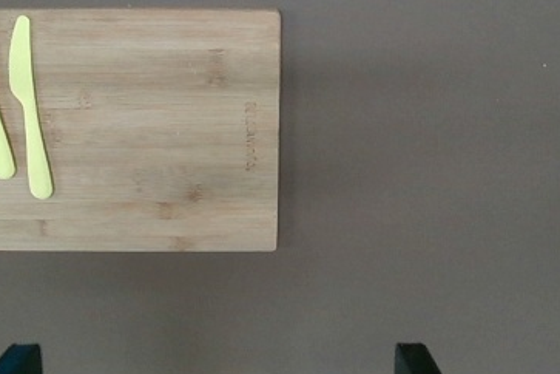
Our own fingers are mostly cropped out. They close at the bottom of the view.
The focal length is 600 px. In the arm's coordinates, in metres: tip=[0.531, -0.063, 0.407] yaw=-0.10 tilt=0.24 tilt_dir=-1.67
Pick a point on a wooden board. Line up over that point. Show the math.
Wooden board: pixel (158, 101)
Spot straight below the gripper: (245, 54)
Error right in the image ≈ -0.081 m
Error up in the image ≈ -0.041 m
Image right, in the arm's axes = (cos(yaw), sin(yaw)) = (cos(-0.10), sin(-0.10)) = (0.995, -0.100)
Image up, in the arm's axes = (-sin(yaw), cos(yaw)) = (0.100, 0.995)
Move = error right · image right + error up · image up = -0.081 · (0.995, -0.100) + (-0.041) · (0.100, 0.995) = (-0.085, -0.033) m
New position = tip + move = (0.531, -0.063) + (-0.085, -0.033) = (0.446, -0.096) m
Length of the move = √((-0.085)² + (-0.033)²) = 0.091 m
Already lined up (within 0.02 m)? 0.091 ≥ 0.02, so no
